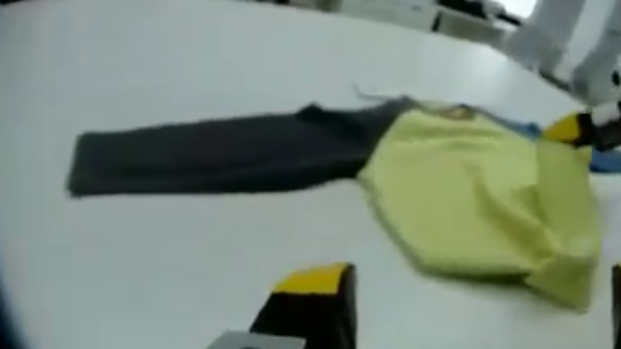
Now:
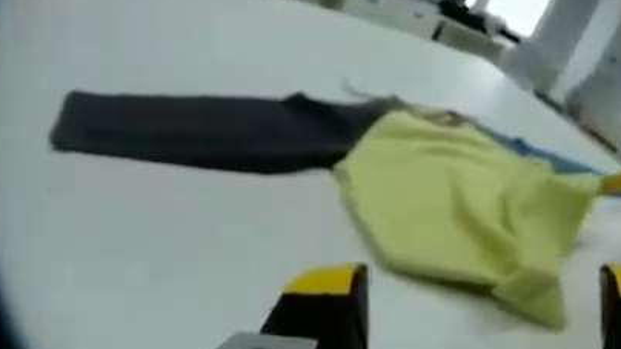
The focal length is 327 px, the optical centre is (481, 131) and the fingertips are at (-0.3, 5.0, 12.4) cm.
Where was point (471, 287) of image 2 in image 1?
[503, 278]
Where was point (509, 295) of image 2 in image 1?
[543, 282]
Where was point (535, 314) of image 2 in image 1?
[572, 298]
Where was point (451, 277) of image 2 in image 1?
[482, 271]
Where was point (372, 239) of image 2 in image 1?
[403, 242]
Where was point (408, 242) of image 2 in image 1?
[436, 241]
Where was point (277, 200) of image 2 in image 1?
[302, 216]
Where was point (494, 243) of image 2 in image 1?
[522, 232]
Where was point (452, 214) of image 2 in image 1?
[477, 208]
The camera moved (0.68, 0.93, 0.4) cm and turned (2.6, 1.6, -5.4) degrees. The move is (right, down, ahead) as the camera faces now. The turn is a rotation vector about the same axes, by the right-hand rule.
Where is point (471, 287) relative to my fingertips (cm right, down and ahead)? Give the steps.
In image 1: (503, 278)
Lens distortion: too large to triangulate
Estimated depth ≈ 23.6 cm
Right of the camera ≈ -0.8 cm
Down from the camera ≈ 12.2 cm
Offset = (right, down, depth) - fingertips = (-0.8, 12.2, 23.6) - (-0.3, 5.0, 12.4) = (-0.5, 7.2, 11.2) cm
Would closing now pinch that exact spot? no
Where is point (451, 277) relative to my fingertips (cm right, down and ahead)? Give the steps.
In image 1: (482, 271)
Lens distortion: too large to triangulate
Estimated depth ≈ 22.5 cm
Right of the camera ≈ -2.3 cm
Down from the camera ≈ 10.8 cm
Offset = (right, down, depth) - fingertips = (-2.3, 10.8, 22.5) - (-0.3, 5.0, 12.4) = (-2.0, 5.8, 10.1) cm
Would closing now pinch that exact spot? no
